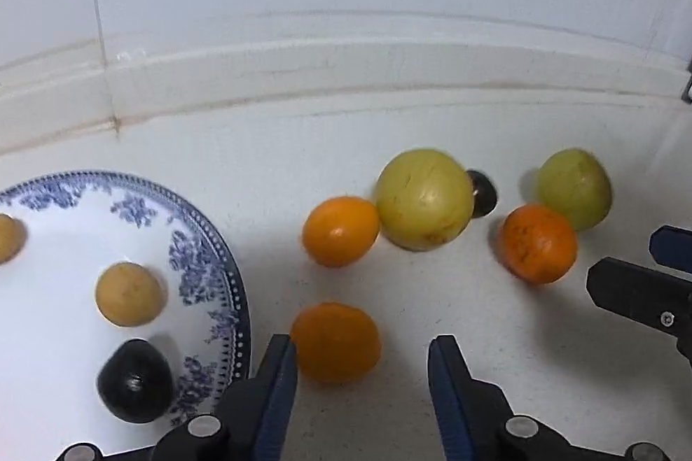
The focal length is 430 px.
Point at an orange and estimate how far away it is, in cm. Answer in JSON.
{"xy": [337, 341], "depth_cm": 15.0}
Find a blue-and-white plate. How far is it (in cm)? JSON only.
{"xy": [15, 338], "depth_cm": 14.6}
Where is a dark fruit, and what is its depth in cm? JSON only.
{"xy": [135, 379], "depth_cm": 12.6}
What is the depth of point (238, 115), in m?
0.289
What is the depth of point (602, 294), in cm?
13.4
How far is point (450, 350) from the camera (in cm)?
10.7
